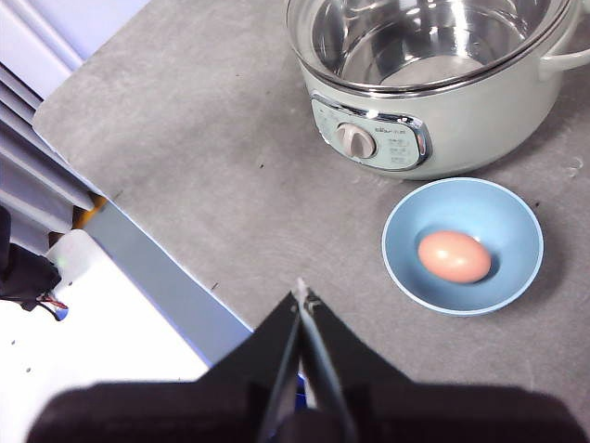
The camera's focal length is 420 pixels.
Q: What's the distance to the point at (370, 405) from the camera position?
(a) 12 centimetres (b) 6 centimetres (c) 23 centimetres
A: b
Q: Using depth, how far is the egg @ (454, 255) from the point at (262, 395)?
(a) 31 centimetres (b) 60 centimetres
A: a
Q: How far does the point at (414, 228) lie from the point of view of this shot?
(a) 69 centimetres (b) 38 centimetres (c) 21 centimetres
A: b
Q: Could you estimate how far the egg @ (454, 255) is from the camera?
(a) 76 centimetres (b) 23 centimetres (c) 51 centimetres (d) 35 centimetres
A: d
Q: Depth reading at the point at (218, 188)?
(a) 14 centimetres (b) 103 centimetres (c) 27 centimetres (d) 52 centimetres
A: d
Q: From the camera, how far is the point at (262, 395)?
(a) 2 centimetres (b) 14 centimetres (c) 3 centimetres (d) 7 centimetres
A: d
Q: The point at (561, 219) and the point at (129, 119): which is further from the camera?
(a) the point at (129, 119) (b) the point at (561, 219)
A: a
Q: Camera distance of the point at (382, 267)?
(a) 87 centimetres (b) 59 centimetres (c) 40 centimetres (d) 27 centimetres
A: c
